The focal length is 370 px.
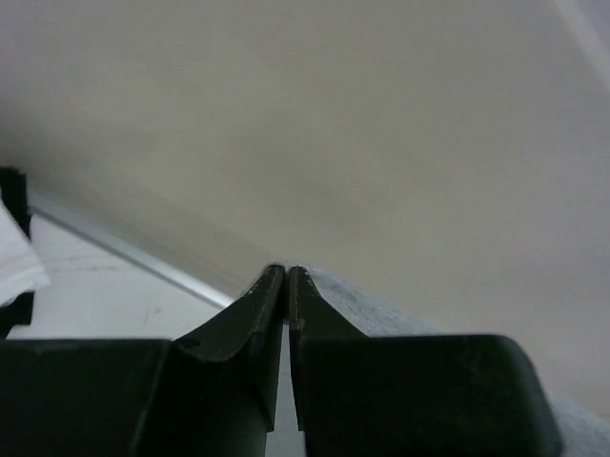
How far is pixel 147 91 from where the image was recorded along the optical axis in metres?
0.36

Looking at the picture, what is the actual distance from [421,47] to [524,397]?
1.017ft

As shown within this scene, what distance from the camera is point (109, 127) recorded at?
1.316ft

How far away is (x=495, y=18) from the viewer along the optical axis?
10.39 inches

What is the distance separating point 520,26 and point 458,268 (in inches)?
11.39

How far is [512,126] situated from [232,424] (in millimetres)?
350

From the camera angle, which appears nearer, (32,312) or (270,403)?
(270,403)

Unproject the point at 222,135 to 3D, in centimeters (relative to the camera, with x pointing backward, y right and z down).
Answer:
(-38.3, -7.8, -10.1)

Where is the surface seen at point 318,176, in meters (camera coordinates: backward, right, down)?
(-0.401, 0.023, -0.062)

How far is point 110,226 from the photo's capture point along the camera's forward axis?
0.54m

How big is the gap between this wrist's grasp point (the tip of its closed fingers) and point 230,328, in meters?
0.07

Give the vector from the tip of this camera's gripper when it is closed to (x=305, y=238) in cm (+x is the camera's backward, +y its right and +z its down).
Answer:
(-33.2, 1.5, -1.1)

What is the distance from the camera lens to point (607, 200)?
0.36 m

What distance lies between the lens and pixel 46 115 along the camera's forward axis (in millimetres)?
404

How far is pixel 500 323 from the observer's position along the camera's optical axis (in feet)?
1.81

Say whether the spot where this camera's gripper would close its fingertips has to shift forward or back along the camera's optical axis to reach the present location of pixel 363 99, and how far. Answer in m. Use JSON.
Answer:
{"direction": "forward", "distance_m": 0.177}

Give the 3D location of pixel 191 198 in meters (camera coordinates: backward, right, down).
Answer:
(-0.463, -0.133, -0.044)

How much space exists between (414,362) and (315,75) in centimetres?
32.1

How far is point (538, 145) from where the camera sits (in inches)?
12.95

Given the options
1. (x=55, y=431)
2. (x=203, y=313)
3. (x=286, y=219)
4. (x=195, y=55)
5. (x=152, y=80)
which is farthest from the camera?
(x=203, y=313)

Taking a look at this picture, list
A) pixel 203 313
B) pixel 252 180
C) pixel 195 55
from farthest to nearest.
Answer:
pixel 203 313
pixel 252 180
pixel 195 55

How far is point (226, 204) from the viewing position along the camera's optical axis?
0.46 m

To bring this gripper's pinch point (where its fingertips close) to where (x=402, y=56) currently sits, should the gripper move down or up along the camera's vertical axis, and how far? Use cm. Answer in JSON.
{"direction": "up", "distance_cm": 15.8}

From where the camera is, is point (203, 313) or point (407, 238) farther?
point (203, 313)

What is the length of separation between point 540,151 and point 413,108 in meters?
0.12

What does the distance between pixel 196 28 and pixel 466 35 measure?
213mm

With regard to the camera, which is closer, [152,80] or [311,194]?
[152,80]
